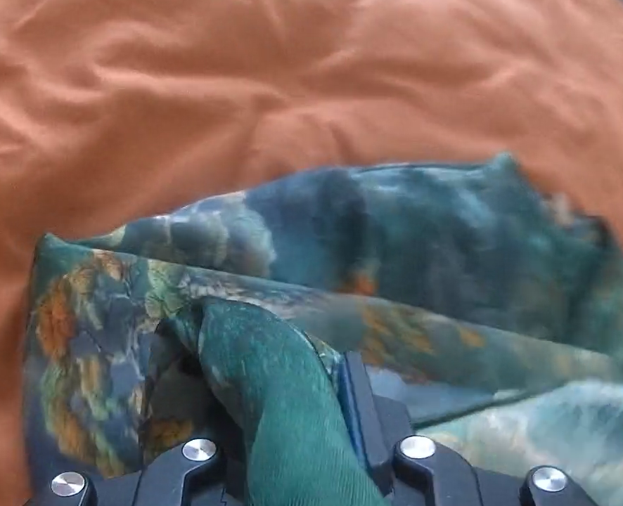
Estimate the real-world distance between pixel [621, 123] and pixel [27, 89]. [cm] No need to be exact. It comes to 72 centimeters.
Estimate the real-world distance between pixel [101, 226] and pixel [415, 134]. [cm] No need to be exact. It comes to 21 centimeters.
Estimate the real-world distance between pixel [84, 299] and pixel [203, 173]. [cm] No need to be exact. It comes to 10 centimeters.
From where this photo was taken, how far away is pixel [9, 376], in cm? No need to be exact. 15 centimeters from the camera.
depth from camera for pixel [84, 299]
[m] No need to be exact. Around 0.13 meters.
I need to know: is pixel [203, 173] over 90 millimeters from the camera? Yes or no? Yes.
